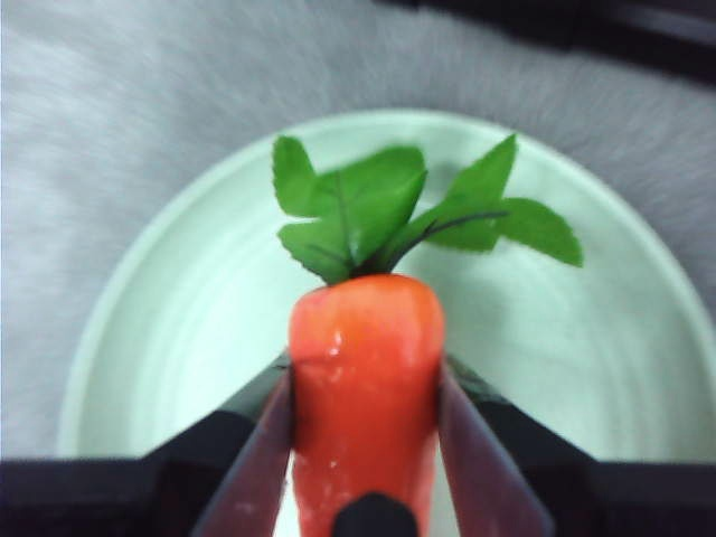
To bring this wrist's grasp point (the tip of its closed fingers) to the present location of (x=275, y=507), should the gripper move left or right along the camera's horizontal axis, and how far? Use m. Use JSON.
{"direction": "left", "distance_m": 0.020}

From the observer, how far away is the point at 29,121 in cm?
26.2

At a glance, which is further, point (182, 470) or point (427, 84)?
point (427, 84)

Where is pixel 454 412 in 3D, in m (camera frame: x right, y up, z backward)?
(0.019, -0.031, -0.107)

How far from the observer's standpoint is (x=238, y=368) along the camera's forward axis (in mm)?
190

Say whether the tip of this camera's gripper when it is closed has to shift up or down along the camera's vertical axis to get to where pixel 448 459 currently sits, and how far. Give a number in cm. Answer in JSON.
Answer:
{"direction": "down", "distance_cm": 1.8}

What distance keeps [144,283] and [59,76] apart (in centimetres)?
15.3

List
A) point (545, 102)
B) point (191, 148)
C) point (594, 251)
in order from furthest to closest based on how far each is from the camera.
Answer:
point (191, 148) → point (545, 102) → point (594, 251)

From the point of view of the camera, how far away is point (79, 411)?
17.9 centimetres

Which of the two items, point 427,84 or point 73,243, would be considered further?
point 73,243

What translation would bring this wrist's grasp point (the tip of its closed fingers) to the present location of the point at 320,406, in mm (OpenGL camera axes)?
(-10, -5, 21)

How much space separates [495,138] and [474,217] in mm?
34

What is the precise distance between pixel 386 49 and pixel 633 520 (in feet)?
0.655

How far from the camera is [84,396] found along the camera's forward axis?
180mm

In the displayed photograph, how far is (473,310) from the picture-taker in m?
0.172

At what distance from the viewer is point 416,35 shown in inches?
8.32

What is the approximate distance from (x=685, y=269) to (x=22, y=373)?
0.258m

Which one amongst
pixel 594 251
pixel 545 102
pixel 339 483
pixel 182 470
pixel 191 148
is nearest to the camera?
pixel 182 470

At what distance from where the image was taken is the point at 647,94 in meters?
0.178

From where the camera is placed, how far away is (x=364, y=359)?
0.112 m

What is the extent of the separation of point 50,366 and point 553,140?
0.726ft

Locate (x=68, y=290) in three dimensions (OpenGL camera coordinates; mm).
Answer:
(-131, -10, -223)

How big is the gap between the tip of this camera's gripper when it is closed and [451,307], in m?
0.052

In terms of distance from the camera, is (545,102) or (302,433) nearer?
(302,433)

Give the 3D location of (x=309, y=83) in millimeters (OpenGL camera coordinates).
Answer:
(-25, 80, -220)

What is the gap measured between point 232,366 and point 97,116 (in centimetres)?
15.0

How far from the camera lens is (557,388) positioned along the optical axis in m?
0.157
